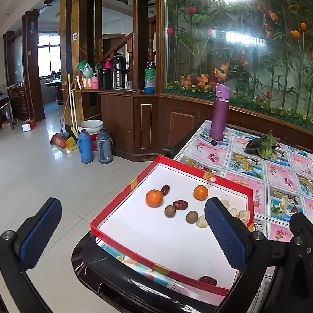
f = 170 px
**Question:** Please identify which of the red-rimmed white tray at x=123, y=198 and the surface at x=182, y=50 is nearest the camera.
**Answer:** the red-rimmed white tray at x=123, y=198

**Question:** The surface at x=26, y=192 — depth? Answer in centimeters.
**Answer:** ~122.4 centimeters

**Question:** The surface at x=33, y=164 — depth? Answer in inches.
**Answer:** ~63.6 inches

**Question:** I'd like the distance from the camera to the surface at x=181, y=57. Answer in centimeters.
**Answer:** ~137.5 centimeters

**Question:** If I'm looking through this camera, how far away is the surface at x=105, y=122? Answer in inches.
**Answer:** ~69.9 inches

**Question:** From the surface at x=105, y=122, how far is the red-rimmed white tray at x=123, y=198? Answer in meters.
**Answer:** ~1.600 meters

